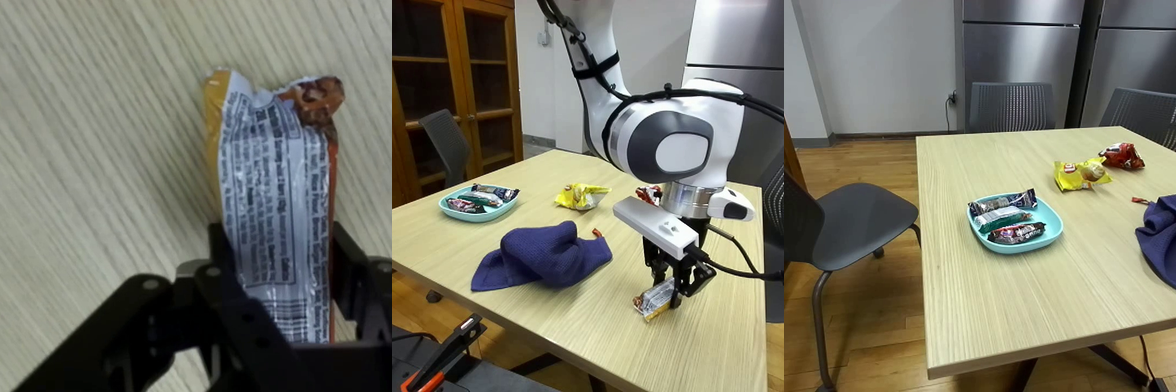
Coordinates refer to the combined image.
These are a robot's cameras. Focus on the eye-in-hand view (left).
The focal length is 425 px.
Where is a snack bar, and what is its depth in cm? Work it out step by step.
Pixel: (275, 174)
Edges: (216, 204), (333, 208)
Size in the image = √((333 - 216)² + (208 - 204)²) = 117 px
Actual size ≈ 4.1 cm
Distance = focal length · actual size / size in the image = 425 · 4.1 / 117 = 14.9 cm
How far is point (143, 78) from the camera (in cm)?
16.0
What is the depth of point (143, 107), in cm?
16.3
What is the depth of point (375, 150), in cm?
16.7
